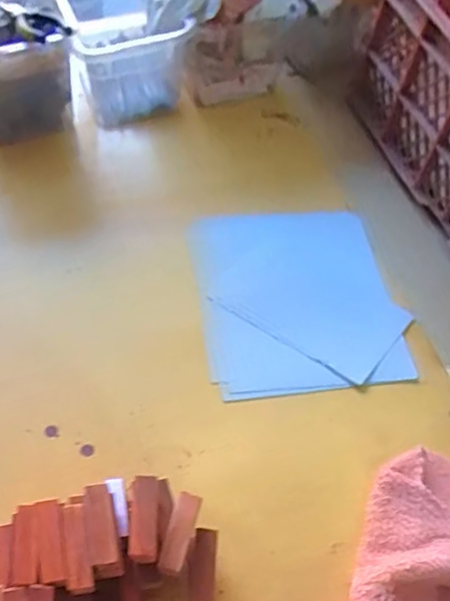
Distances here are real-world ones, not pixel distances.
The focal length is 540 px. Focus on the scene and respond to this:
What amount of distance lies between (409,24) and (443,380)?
49.1 centimetres

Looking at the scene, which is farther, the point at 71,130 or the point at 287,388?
the point at 71,130

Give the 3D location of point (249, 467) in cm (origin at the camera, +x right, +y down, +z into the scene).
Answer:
(2.9, 18.7, 59.3)

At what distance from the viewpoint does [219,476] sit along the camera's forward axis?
1.894 ft

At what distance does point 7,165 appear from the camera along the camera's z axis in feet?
2.890

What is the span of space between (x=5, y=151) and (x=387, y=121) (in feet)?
1.887

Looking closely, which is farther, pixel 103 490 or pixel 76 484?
pixel 76 484

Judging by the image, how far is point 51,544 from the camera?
0.438m

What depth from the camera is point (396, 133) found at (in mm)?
917

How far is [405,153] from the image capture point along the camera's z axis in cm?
90.4

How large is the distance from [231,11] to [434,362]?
578mm

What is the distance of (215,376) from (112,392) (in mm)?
125

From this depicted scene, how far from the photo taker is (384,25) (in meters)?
0.929

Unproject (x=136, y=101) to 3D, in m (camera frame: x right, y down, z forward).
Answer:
(-0.149, -0.298, 0.947)

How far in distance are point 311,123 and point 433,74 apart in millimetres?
196

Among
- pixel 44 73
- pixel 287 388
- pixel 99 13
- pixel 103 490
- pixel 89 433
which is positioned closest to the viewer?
pixel 103 490

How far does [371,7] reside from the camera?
964 mm

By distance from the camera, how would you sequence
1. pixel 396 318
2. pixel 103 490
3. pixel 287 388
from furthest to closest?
pixel 396 318
pixel 287 388
pixel 103 490

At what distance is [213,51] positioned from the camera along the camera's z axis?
89.8cm

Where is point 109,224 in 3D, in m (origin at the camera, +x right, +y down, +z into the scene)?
(-0.172, -0.102, 0.818)

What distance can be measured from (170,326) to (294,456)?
0.216 m

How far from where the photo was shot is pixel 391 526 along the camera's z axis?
0.545 meters

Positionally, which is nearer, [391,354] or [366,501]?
[366,501]
